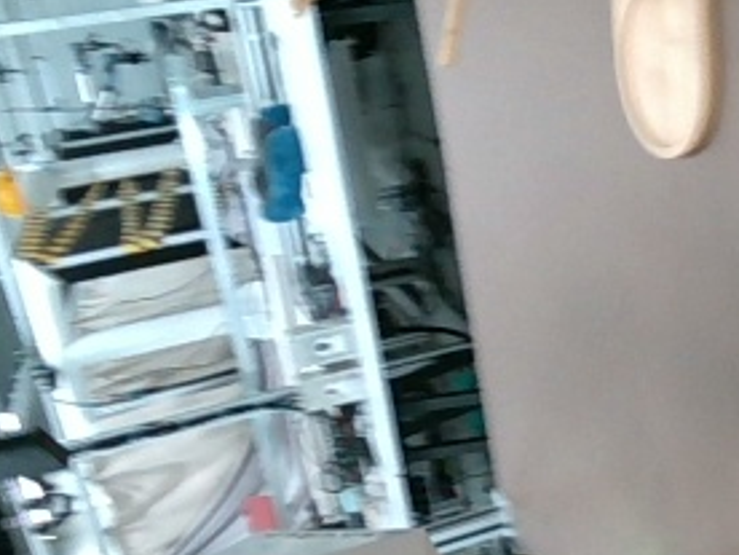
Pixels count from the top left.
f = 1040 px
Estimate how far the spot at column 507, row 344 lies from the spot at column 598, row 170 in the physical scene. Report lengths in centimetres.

approx 48.6 cm

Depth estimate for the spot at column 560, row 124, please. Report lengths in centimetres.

Depth: 108.2 cm.

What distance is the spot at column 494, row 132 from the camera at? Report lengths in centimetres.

About 130.6 cm.

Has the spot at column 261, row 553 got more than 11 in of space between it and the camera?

No.

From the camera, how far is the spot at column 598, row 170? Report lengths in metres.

Its depth is about 1.005 m.

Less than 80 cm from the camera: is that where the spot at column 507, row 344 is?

No.

